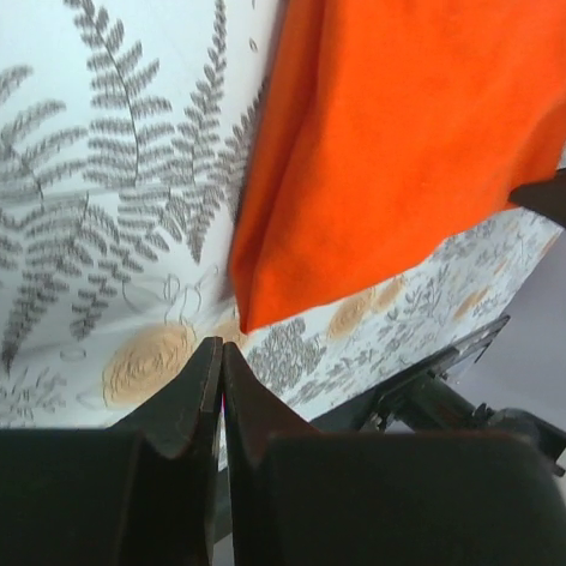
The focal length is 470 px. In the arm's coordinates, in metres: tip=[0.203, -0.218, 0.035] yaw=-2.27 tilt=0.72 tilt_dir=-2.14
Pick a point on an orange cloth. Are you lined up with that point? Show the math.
Orange cloth: at (413, 110)
Where the gripper would land if it went straight down: (171, 304)
Offset right in the picture ≈ 0.094 m
Offset up in the picture ≈ 0.047 m
Picture right, in the arm's axes = (cos(yaw), sin(yaw)) = (cos(-2.27), sin(-2.27)) = (-0.644, -0.765)
Picture up, in the arm's axes = (-sin(yaw), cos(yaw)) = (0.765, -0.644)
Move = offset right × picture right + offset up × picture up = 0.094 × (-0.644, -0.765) + 0.047 × (0.765, -0.644) = (-0.025, -0.102) m
New position = tip + move = (0.203, -0.218) + (-0.025, -0.102) = (0.178, -0.320) m
Distance to move = √((-0.025)² + (-0.102)²) = 0.105 m
Lined up (within 0.02 m)? 0.105 ≥ 0.02, so no
